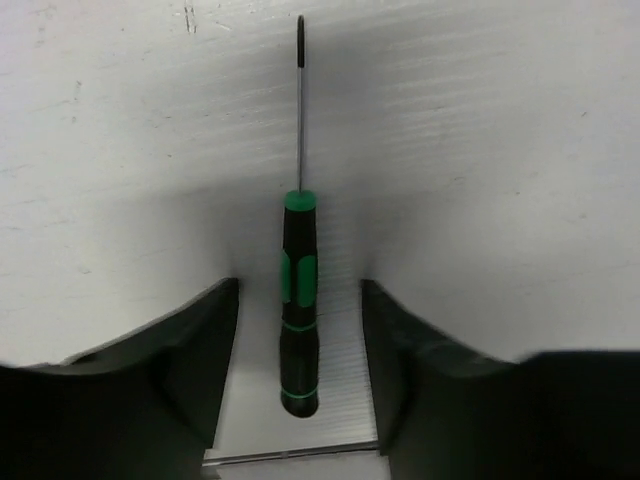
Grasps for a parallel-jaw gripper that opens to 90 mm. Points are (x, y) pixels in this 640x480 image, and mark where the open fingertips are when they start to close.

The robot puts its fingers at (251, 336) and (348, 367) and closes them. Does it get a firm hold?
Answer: Yes

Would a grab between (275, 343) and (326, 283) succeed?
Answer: No

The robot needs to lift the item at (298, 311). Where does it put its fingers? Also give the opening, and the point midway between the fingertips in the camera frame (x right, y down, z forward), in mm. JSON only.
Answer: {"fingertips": [[251, 314], [347, 315]], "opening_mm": 38, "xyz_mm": [-5, 28, 154]}

